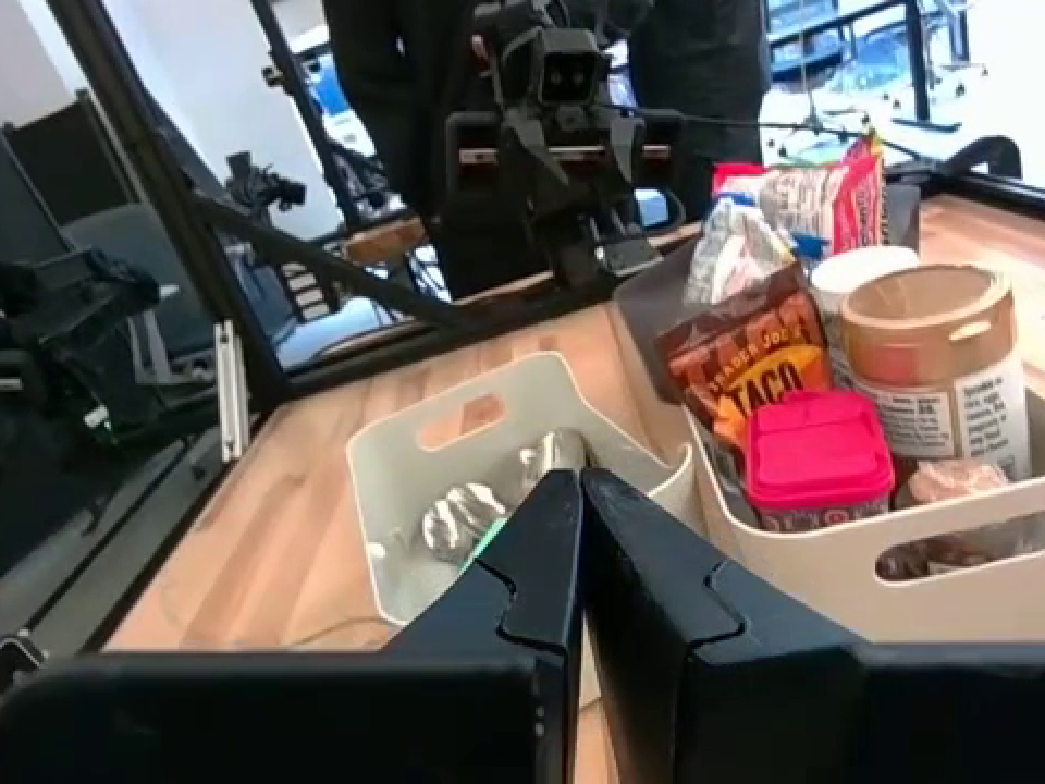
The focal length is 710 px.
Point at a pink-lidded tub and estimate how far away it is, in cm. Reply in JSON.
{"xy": [819, 467], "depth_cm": 23.9}
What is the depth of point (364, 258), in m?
1.781
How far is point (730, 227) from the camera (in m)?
0.440
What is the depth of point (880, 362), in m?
0.260
